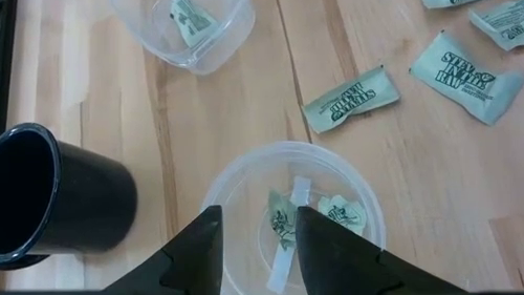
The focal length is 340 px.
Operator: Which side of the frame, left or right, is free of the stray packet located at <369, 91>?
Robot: Left
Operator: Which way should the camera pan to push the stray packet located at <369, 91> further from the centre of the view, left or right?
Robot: Left
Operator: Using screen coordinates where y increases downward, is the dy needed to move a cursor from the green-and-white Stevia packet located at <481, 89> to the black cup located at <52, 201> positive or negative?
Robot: Positive
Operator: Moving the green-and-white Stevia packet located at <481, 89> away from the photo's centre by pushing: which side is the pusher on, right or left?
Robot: Left
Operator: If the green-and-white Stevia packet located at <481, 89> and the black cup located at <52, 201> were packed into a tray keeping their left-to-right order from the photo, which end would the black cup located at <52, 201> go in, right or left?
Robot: Left
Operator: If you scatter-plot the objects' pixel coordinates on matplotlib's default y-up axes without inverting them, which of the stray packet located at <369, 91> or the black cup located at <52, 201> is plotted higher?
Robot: The black cup
